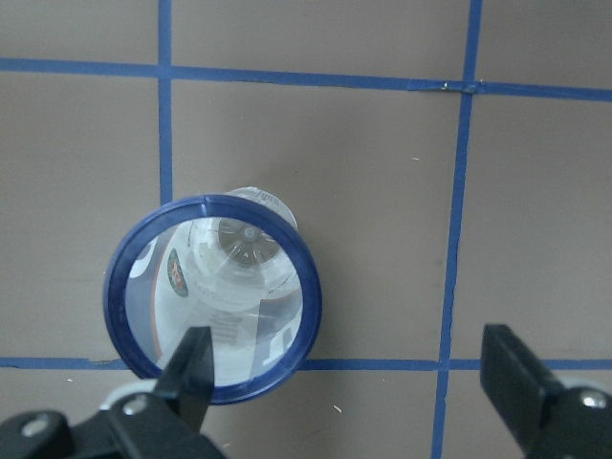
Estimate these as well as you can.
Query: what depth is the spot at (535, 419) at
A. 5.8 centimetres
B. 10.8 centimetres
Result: B.
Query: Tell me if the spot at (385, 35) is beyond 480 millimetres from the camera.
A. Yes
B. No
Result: B.
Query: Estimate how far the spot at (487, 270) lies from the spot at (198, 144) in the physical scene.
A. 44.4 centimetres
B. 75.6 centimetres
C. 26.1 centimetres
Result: C.
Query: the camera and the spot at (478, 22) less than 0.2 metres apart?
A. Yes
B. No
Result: B.
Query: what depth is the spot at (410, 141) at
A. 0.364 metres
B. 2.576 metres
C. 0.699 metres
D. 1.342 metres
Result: A.
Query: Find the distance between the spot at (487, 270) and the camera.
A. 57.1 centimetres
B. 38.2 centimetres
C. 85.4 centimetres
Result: B.
